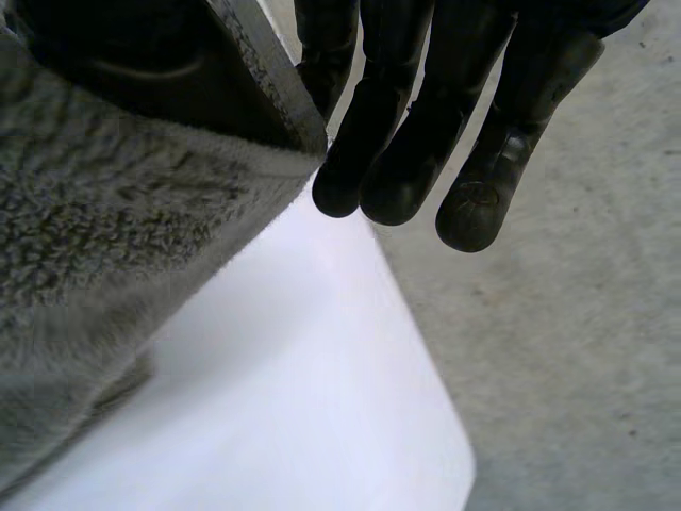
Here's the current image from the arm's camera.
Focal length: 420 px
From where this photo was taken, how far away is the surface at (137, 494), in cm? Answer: 25.6 cm
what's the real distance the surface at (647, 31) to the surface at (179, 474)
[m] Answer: 0.610 m
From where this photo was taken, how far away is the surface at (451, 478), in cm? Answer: 56.1 cm
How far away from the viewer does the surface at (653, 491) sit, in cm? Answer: 52.3 cm
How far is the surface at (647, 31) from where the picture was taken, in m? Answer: 0.448 m
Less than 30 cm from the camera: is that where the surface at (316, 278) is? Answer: no
